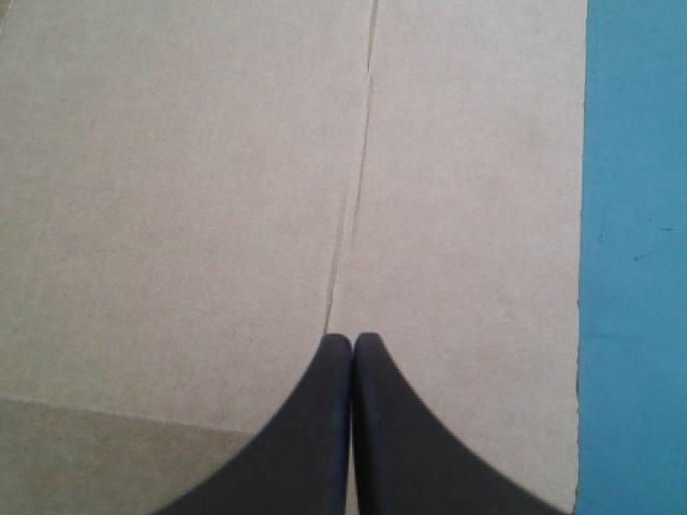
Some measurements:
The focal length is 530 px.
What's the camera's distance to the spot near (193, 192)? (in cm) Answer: 24.6
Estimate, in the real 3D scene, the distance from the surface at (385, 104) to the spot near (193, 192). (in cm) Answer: 9.9
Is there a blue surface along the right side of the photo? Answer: Yes, there is
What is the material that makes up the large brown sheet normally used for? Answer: Packaging and making boxes
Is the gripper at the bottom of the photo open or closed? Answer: Closed
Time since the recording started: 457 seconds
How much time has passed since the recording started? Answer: 457 seconds have passed since the recording started.
